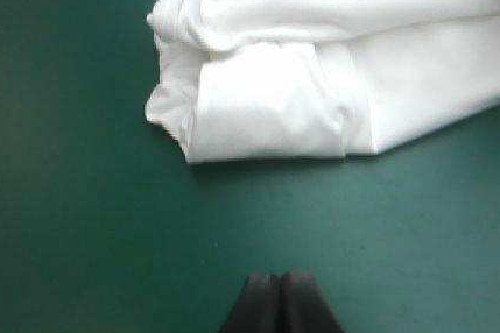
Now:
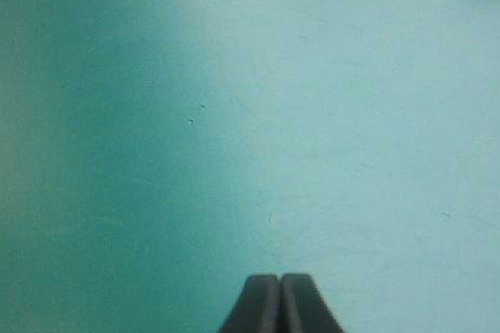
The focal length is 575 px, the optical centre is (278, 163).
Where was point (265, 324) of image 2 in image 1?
on the gripper
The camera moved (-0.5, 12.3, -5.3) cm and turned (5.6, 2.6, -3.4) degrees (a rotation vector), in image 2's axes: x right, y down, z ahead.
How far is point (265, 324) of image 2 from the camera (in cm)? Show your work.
Same point in image 1: it moves with the camera, so can't triangulate
Estimated depth ≈ 9.4 cm
